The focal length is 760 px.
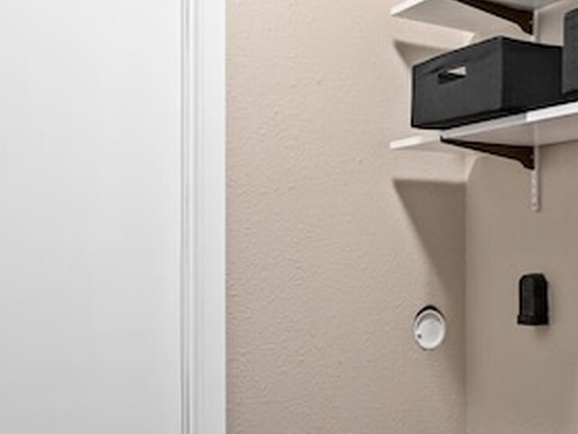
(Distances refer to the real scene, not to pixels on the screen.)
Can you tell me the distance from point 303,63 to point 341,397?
0.88 m

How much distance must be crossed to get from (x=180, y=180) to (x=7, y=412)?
0.64 m

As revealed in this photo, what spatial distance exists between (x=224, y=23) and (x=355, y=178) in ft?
1.67

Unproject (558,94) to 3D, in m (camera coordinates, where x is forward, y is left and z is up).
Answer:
(1.57, -0.58, 0.26)

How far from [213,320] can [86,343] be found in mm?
283

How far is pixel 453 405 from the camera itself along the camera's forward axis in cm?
214

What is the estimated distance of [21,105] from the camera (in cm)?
175

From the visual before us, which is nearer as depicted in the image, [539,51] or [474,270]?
[539,51]

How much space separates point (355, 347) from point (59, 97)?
94 cm

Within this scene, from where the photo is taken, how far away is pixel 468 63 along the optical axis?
64.6 inches

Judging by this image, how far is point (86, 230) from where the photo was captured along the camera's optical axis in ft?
5.90

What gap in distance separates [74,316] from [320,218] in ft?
2.08

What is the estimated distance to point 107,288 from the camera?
1.81 m

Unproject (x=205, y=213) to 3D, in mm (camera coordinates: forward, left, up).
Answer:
(1840, 189, 5)

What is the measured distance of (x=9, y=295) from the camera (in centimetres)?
172

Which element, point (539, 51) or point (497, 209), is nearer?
point (539, 51)

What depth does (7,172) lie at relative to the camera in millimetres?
1735

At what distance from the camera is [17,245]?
1738 mm

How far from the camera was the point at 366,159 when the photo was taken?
2053 mm

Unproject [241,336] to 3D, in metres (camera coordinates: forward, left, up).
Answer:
(1.88, 0.11, -0.30)
